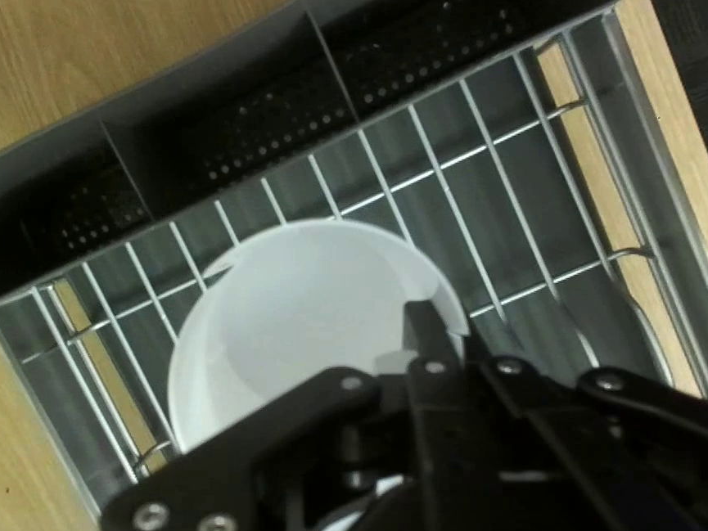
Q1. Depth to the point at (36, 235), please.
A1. 333 millimetres.

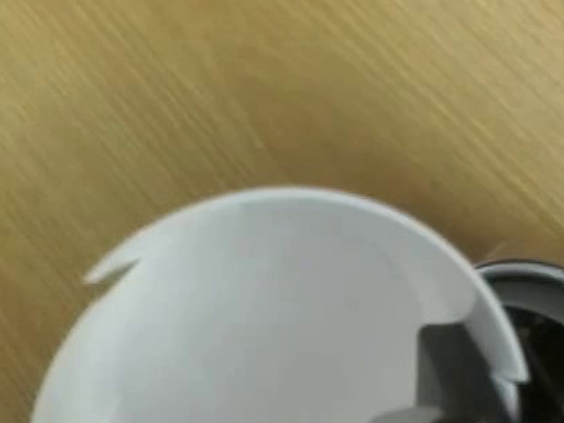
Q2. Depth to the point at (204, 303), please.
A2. 198 millimetres.

